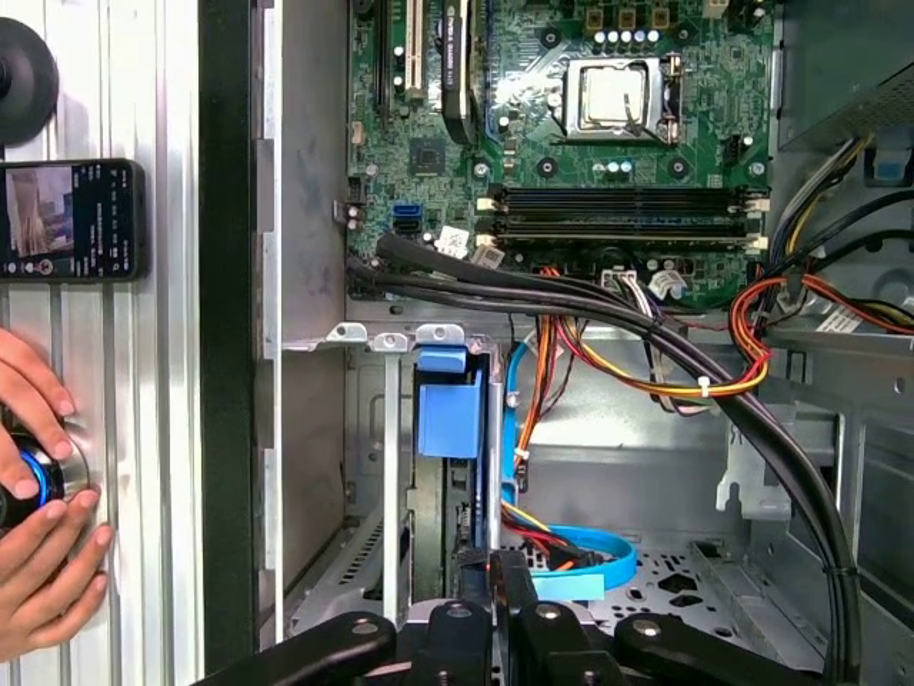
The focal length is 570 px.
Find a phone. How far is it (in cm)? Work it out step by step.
Pixel: (72, 213)
Edges: (73, 160), (73, 282)
Apparent size = 282 - 160 = 122 px
True size ≈ 7.9 cm
Distance = focal length × true size / apparent size = 570 × 7.9 / 122 = 36.9 cm
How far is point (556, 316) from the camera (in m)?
0.276
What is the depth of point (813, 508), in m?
0.222
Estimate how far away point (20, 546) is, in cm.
35.0
